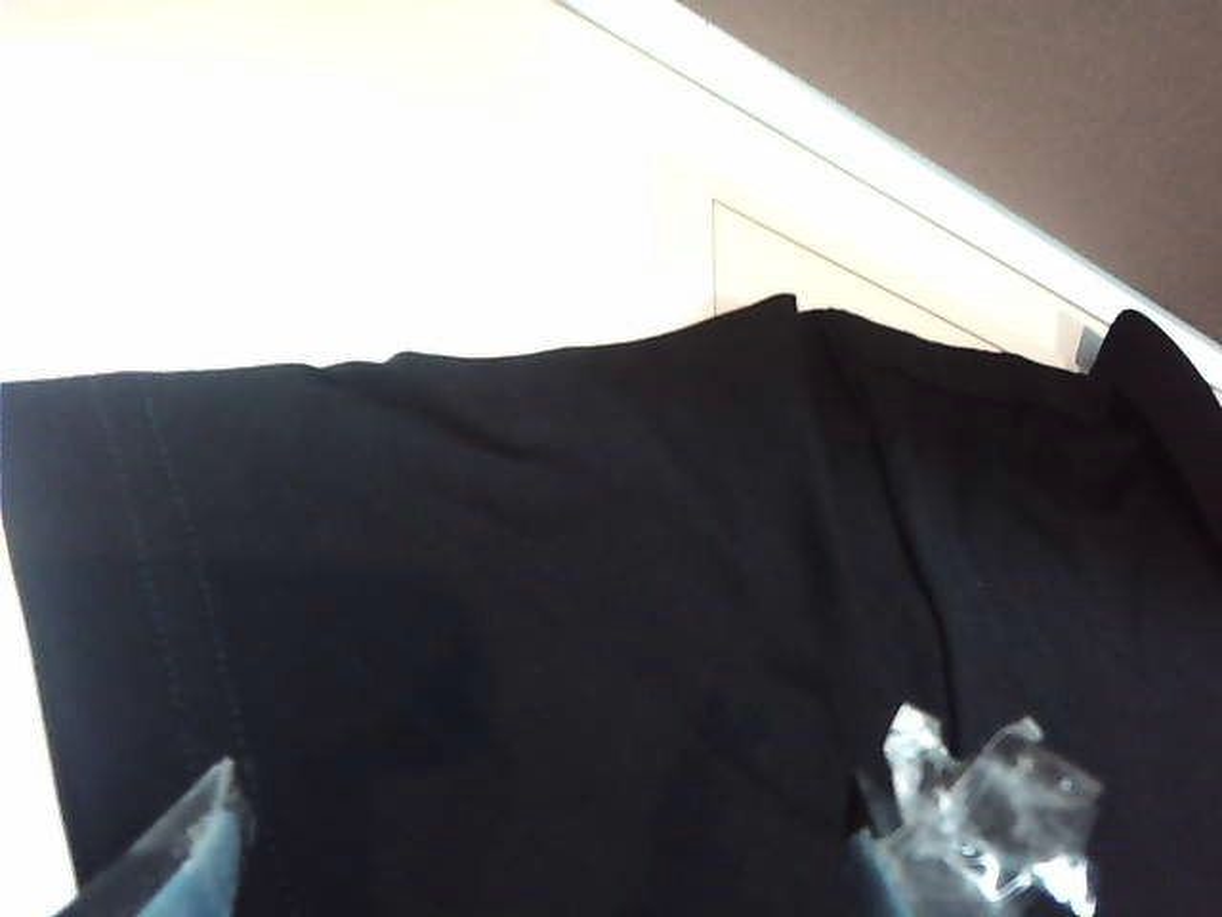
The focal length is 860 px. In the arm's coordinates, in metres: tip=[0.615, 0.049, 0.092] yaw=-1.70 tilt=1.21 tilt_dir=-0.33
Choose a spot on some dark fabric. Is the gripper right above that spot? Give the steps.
Dark fabric: pixel (558, 631)
Where the gripper would land: (427, 872)
Error right in the picture ≈ 0.015 m
Error up in the picture ≈ 0.039 m
Picture right, in the arm's axes = (cos(yaw), sin(yaw)) = (cos(-1.70), sin(-1.70)) = (-0.129, -0.992)
Picture up, in the arm's axes = (-sin(yaw), cos(yaw)) = (0.992, -0.129)
Move = error right × picture right + error up × picture up = 0.015 × (-0.129, -0.992) + 0.039 × (0.992, -0.129) = (0.037, -0.020) m
New position = tip + move = (0.615, 0.049) + (0.037, -0.020) = (0.652, 0.029) m
Length of the move = √(0.037² + (-0.020)²) = 0.042 m
Lined up (within 0.02 m)? 0.042 ≥ 0.02, so no
